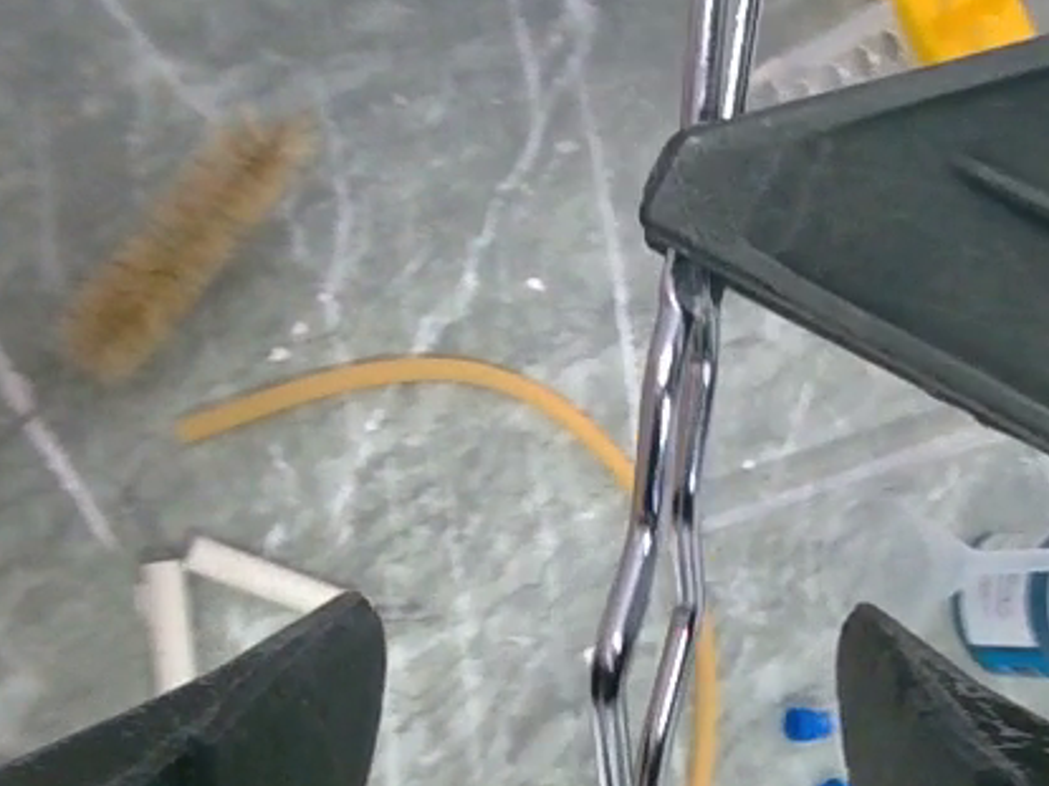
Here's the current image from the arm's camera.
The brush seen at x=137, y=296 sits 12 inches from the camera.
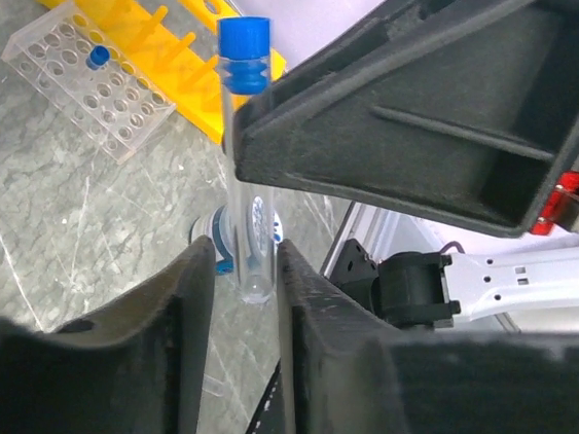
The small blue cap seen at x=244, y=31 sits 4 inches from the camera.
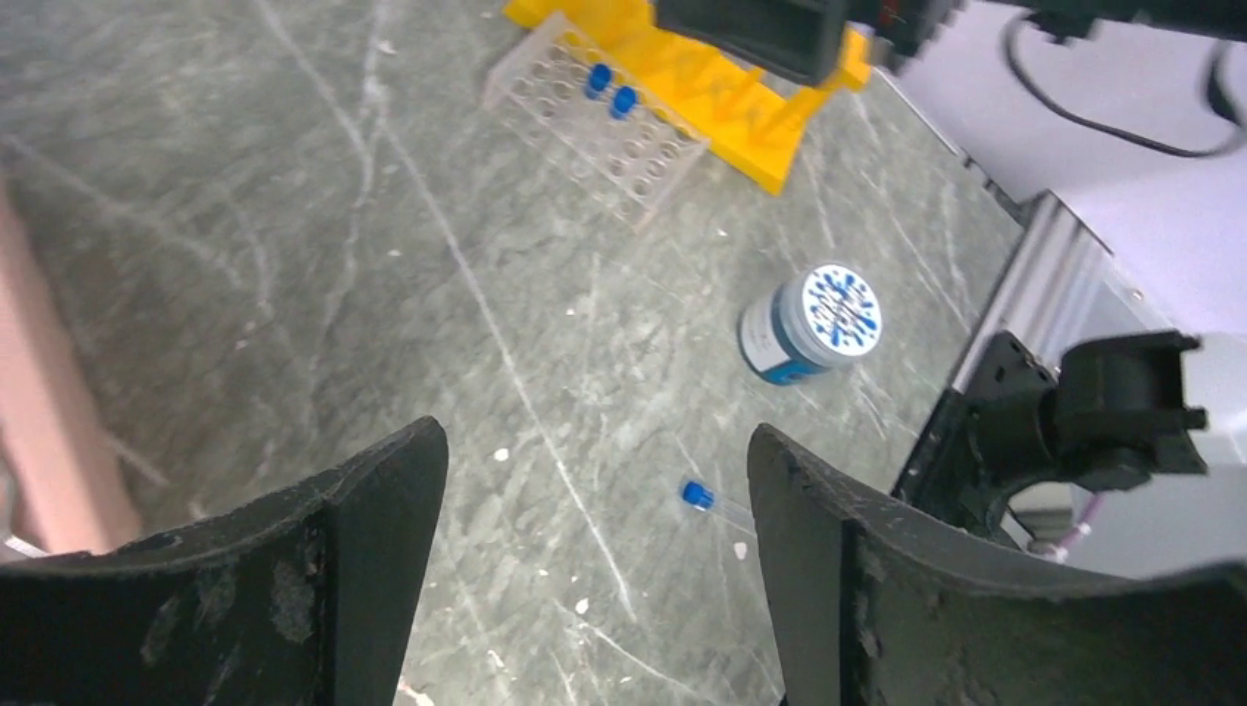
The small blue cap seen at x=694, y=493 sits 15 inches from the camera.
